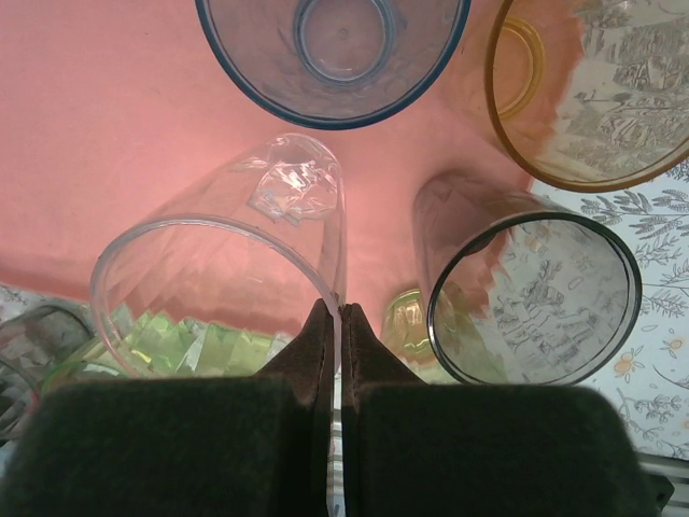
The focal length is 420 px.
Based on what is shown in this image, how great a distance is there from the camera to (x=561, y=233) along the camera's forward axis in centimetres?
19.0

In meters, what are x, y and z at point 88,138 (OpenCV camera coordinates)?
(-0.172, -0.079, 0.280)

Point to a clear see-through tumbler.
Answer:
[226, 237]

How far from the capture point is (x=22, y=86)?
26.8 centimetres

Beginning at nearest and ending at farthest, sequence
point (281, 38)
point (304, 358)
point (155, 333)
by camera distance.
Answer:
point (304, 358), point (155, 333), point (281, 38)

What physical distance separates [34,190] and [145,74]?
0.119 m

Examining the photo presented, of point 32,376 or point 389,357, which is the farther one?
point 32,376

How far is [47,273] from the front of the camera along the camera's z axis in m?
0.319

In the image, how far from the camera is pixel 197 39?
0.256 meters

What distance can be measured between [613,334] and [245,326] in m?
0.154

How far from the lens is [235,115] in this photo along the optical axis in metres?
0.273

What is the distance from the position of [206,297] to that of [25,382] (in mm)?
178

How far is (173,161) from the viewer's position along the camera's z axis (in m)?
0.285

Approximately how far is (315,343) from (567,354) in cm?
13.4

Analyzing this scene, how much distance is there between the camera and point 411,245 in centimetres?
30.3

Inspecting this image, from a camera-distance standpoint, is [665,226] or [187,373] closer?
[187,373]

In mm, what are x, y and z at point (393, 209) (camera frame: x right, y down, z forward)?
(33, -33, 294)

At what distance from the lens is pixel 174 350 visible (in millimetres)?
163
